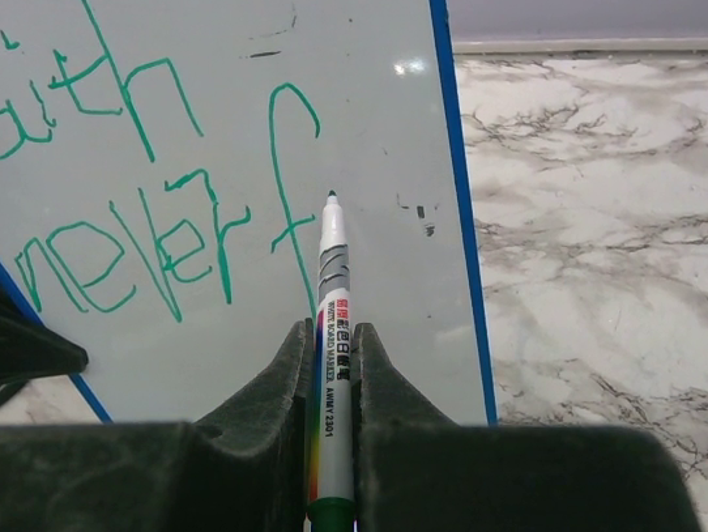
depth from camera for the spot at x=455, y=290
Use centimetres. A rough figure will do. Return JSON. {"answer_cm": 24}
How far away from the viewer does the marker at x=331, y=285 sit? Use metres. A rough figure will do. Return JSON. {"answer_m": 0.15}
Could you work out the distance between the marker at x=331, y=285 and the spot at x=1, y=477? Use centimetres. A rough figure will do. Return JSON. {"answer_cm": 12}
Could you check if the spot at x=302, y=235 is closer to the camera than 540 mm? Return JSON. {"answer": true}
